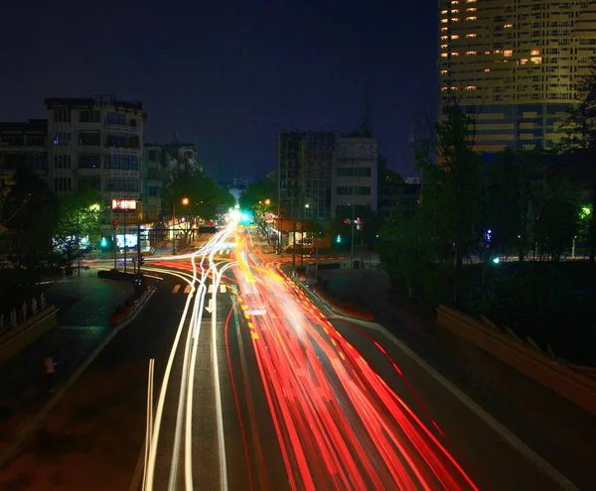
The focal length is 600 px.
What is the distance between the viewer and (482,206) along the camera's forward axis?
2820cm

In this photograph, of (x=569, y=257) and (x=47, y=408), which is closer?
(x=47, y=408)

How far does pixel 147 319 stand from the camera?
27.2 m

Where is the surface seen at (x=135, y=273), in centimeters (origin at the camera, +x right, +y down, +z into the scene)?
(-1207, 207, 4494)

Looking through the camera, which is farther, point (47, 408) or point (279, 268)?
point (279, 268)

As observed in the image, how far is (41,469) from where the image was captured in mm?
10438

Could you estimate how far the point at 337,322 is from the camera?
1027 inches

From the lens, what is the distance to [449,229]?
1121 inches

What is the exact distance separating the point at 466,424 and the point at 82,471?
25.5 ft

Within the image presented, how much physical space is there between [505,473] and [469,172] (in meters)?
19.4

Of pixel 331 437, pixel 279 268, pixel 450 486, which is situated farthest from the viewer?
pixel 279 268

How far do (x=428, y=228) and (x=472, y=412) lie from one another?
16.0 metres

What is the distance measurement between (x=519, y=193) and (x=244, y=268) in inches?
957

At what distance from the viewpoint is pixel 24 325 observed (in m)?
20.8

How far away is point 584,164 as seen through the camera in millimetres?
44406

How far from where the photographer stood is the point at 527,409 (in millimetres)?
13914

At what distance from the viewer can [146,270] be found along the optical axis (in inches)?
2052

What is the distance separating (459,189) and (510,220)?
488 inches

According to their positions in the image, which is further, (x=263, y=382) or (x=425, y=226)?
(x=425, y=226)

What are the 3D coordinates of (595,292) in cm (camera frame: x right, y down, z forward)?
(1714, 269, 3484)

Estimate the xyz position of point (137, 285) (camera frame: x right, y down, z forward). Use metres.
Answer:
(-9.48, 2.35, 35.72)

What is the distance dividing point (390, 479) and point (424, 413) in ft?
12.8

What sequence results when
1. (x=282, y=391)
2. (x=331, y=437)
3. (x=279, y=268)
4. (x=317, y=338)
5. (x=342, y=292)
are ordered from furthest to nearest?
(x=279, y=268)
(x=342, y=292)
(x=317, y=338)
(x=282, y=391)
(x=331, y=437)
